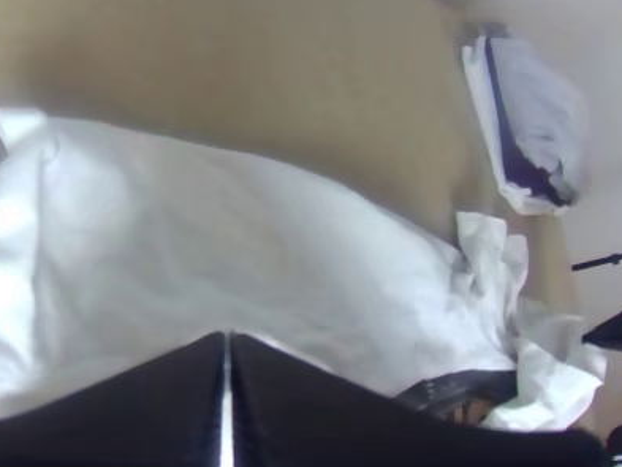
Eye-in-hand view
**Could you estimate how far the white cloth located at [184, 244] is from the camera? Answer in a sentence.**
The camera depth at the white cloth located at [184, 244] is 26.5 cm.

**Is the spot at [160, 235] farther from the camera than the spot at [268, 239], or is it the other way around? Answer in a sentence.**
Of the spot at [160, 235] and the spot at [268, 239], the one farther from the camera is the spot at [268, 239].

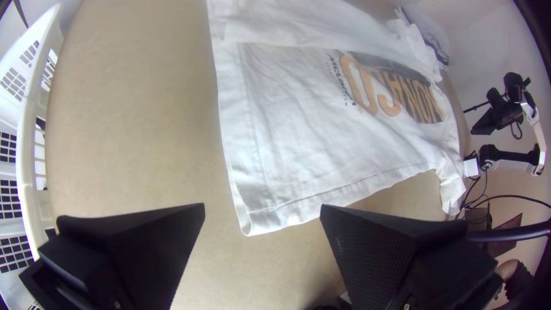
**Could you estimate how far the spot at [208, 215] is from the camera? Answer in a sentence.**
The camera depth at the spot at [208, 215] is 17.1 cm.

**Is the spot at [378, 148] farther from the camera than the spot at [283, 208], or is it the other way around? Answer in a sentence.**
Of the spot at [378, 148] and the spot at [283, 208], the one farther from the camera is the spot at [378, 148].

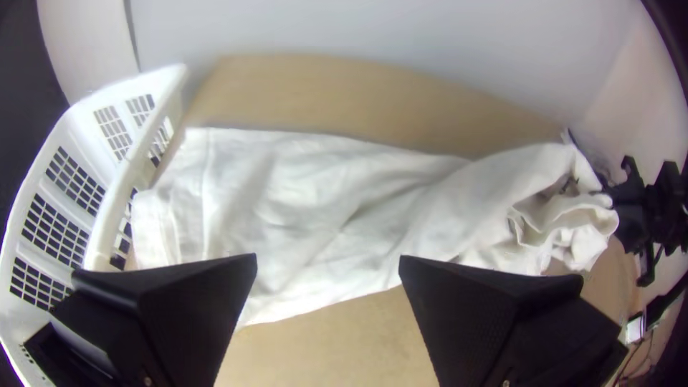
**Could you estimate how far the t-shirt located at [322, 207] is from the camera? Answer in a sentence.**
The camera depth at the t-shirt located at [322, 207] is 20.8 cm.

**Is the spot at [265, 259] farther from the camera than the spot at [385, 210], or is it the other way around? Answer in a sentence.**
Of the spot at [265, 259] and the spot at [385, 210], the one farther from the camera is the spot at [385, 210].

